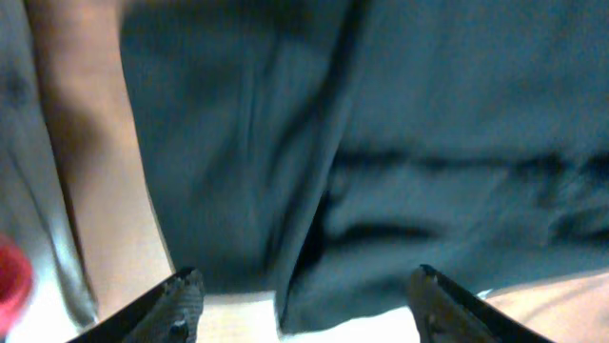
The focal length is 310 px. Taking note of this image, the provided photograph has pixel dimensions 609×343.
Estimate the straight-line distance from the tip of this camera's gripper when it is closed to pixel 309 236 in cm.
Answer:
11.5

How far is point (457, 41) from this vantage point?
0.590 ft

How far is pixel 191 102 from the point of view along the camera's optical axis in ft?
0.573

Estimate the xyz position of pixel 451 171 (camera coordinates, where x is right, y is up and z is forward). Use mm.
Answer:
(97, 0, 207)

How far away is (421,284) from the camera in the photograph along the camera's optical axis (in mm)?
90

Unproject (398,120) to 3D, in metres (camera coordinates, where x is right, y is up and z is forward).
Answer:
(0.057, 0.032, 0.192)

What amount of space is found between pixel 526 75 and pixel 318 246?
0.172m

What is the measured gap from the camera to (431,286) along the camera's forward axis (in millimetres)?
82

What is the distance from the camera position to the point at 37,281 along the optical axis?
172 mm

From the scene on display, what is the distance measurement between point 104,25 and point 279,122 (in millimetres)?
103

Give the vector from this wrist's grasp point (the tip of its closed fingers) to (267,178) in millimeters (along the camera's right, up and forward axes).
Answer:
(-24, 30, 100)

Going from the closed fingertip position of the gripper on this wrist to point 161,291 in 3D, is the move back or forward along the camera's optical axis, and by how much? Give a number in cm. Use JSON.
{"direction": "back", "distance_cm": 2.2}

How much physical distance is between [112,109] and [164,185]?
0.168 feet

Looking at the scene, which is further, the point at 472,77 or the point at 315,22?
the point at 472,77

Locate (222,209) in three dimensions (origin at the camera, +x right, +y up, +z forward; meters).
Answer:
(-0.054, -0.024, 0.198)

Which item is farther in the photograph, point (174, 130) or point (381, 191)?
point (381, 191)

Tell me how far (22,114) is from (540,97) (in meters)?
0.289

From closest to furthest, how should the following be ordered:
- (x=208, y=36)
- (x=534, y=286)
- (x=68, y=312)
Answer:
(x=208, y=36) → (x=68, y=312) → (x=534, y=286)

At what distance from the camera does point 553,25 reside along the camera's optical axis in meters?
0.183

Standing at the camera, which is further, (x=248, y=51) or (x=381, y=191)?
(x=381, y=191)

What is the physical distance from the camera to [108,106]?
0.171 meters

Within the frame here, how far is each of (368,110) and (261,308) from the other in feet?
0.526

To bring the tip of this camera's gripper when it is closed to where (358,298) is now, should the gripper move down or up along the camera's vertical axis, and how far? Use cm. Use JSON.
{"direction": "down", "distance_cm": 6.2}

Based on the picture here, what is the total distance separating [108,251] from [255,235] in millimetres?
96

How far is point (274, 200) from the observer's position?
20.0 cm

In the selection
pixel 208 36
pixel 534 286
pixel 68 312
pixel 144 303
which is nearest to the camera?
pixel 144 303

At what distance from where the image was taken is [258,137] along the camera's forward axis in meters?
0.186
